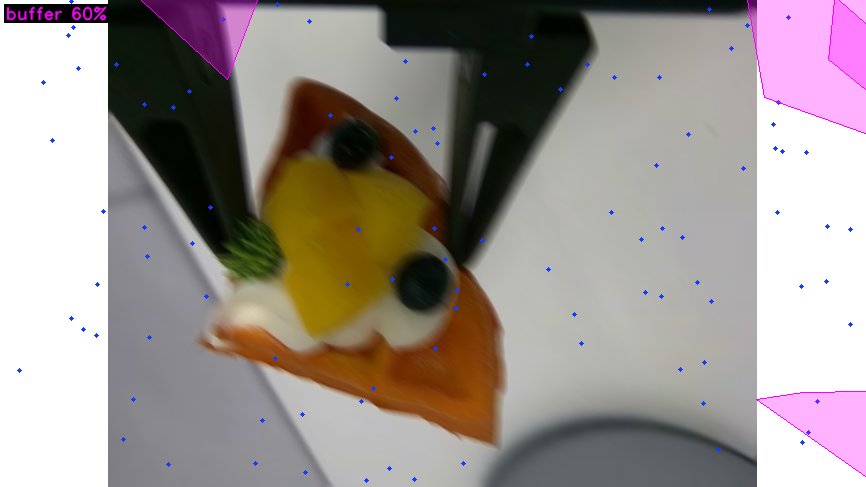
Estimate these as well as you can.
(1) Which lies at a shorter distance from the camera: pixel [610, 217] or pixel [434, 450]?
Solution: pixel [610, 217]
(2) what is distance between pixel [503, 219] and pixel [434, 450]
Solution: 23 centimetres
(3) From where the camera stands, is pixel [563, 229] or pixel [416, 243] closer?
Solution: pixel [416, 243]
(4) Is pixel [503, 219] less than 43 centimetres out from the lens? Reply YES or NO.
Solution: YES
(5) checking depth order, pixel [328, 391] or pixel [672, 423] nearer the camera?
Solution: pixel [672, 423]
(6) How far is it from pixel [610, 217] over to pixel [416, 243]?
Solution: 22 centimetres
